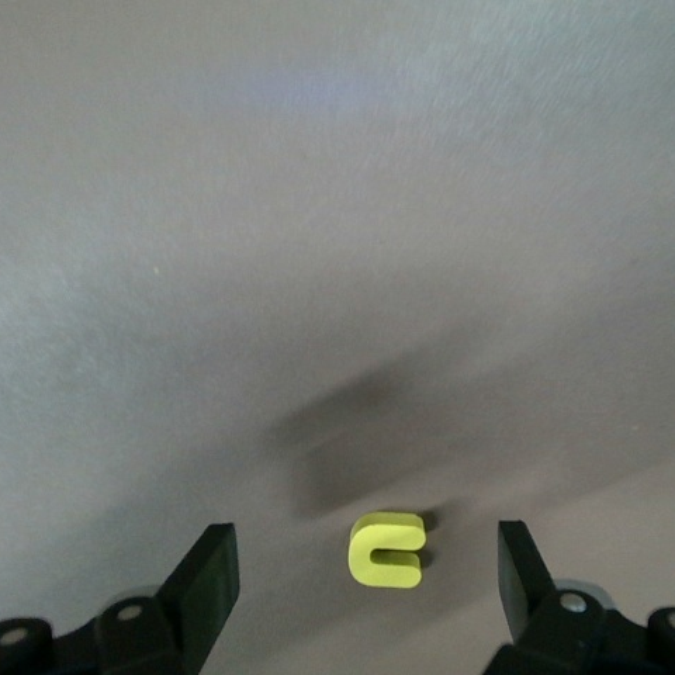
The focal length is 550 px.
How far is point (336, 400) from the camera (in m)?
0.167
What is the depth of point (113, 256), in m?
0.154
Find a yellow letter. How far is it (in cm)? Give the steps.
Position in the image: (383, 535)
Edge pixels: (384, 587), (389, 512)
Size in the image = sqrt((389 - 384)**2 + (587 - 512)**2) = 75 px
Real size ~ 2.4 cm
Distance from the camera = focal length * real size / size in the image = 550 * 2.4 / 75 = 17.6 cm
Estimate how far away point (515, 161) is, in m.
0.152
